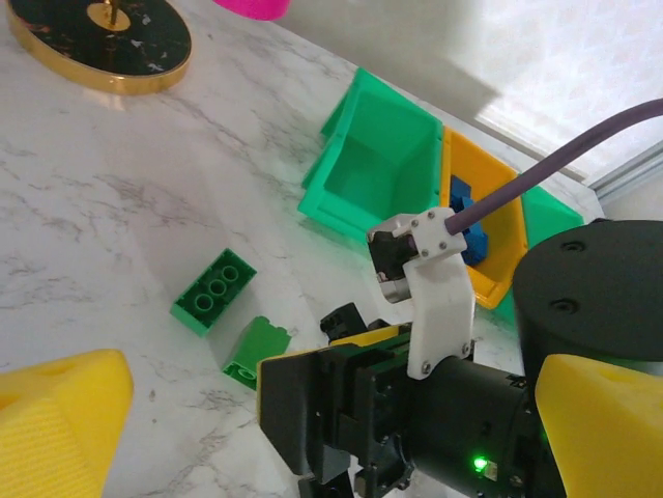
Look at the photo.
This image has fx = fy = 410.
Taking the yellow bin near [466, 161] as reference, the long green lego near [214, 289] appears on the left side in the photo.
Pushing the long green lego near [214, 289] to the yellow bin near [466, 161] moves it, in depth from the camera, farther
Considering only the image's vertical axis, the way the yellow bin near [466, 161] lies from the long green lego near [214, 289] is up.
